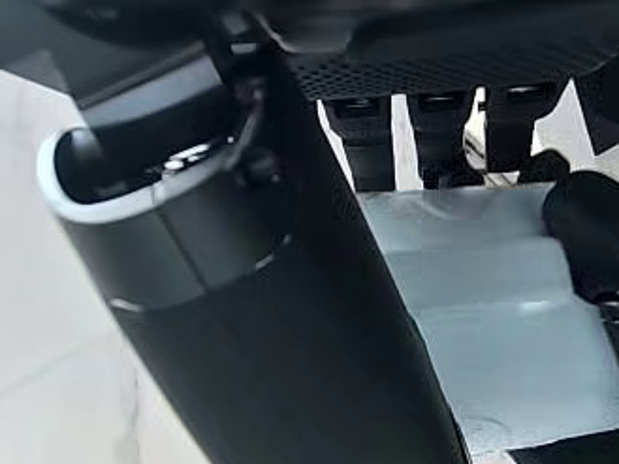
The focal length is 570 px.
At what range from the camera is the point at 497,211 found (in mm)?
147

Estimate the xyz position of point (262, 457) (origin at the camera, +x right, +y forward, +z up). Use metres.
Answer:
(-0.006, 0.078, -0.031)

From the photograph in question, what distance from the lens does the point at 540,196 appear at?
14.8 cm

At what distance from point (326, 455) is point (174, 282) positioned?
3.2 cm

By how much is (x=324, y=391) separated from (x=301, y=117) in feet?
0.115

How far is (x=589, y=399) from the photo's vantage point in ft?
0.457

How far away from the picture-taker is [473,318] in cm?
13.5

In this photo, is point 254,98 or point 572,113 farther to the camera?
point 572,113

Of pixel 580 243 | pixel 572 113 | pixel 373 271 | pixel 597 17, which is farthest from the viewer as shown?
pixel 572 113

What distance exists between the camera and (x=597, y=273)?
5.11 inches

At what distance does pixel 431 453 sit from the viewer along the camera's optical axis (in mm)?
83

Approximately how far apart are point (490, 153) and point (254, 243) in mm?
117

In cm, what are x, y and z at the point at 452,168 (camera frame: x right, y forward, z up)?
(4.7, 18.0, 2.1)

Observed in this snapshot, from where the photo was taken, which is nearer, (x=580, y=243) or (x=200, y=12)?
(x=200, y=12)

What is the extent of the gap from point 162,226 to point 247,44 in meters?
0.022

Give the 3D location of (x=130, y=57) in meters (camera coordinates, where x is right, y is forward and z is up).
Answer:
(-0.018, 0.059, 0.018)

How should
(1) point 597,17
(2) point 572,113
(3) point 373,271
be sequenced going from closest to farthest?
(1) point 597,17
(3) point 373,271
(2) point 572,113

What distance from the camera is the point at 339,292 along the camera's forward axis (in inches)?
2.77

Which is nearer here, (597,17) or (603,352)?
(597,17)

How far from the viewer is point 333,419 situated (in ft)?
0.247

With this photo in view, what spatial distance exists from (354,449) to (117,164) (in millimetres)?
48

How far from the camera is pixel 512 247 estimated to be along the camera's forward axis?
0.139 metres

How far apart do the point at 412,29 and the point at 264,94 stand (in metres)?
0.018
